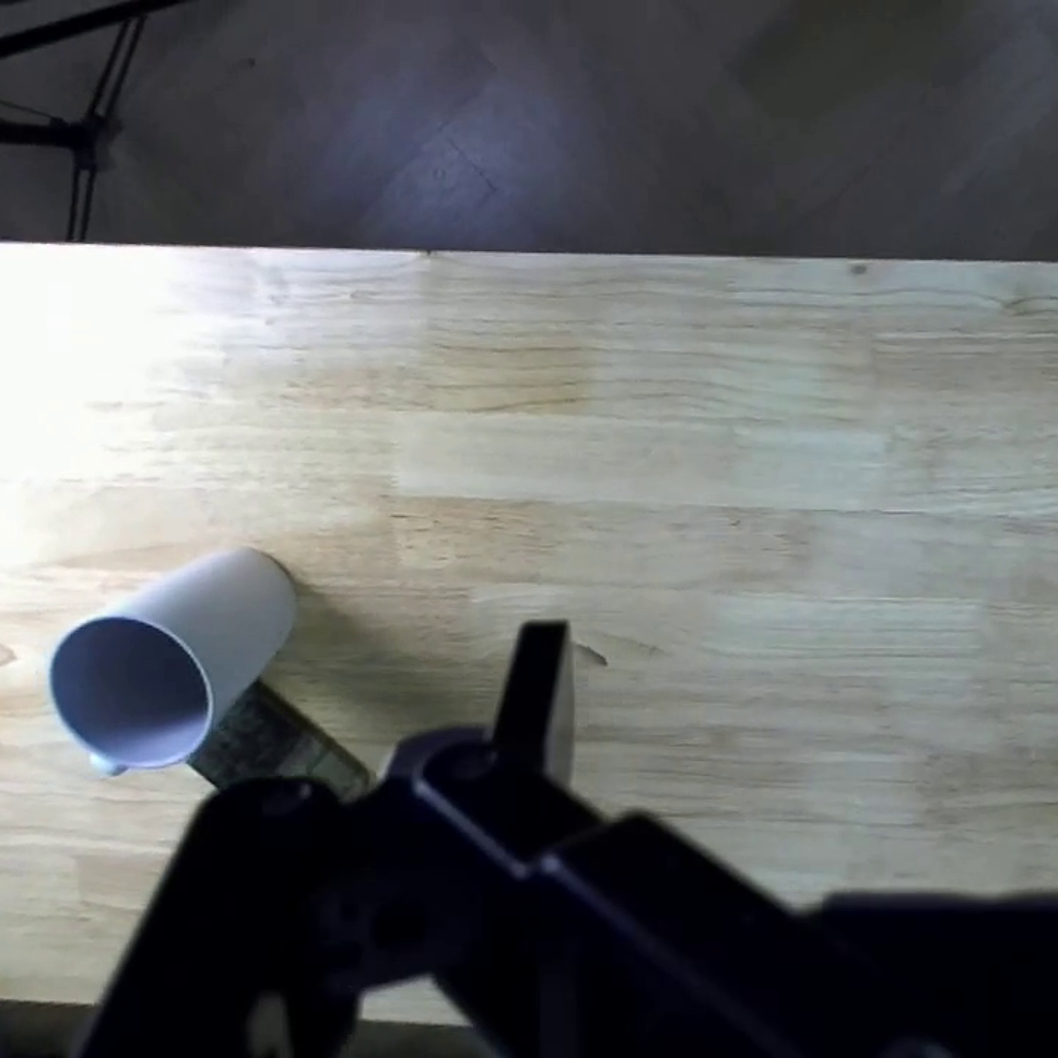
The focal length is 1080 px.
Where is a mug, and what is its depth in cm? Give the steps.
Location: (159, 663)
Opposite edges: (66, 727), (294, 601)
Size in pixels = √((294 - 66)² + (727 - 601)²) = 260 px
Actual size ≈ 13.4 cm
Distance = focal length · actual size / size in pixels = 1080 · 13.4 / 260 = 55.7 cm
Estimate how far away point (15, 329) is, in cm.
61.2
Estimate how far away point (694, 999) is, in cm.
7.9
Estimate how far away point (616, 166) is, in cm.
123.0
